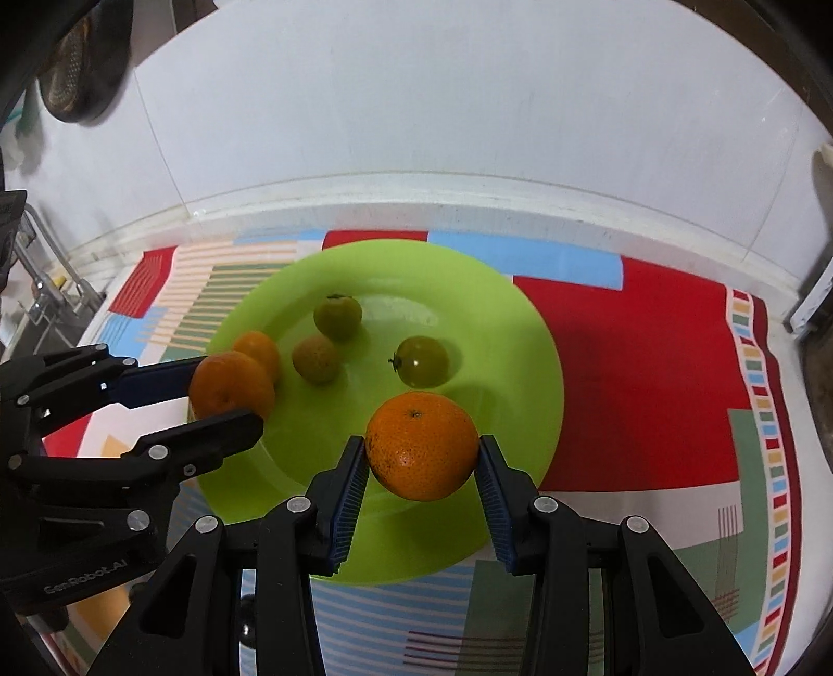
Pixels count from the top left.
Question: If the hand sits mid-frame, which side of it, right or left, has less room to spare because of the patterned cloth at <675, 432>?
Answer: right

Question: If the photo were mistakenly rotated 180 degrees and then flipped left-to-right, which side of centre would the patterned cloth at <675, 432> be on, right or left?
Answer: right

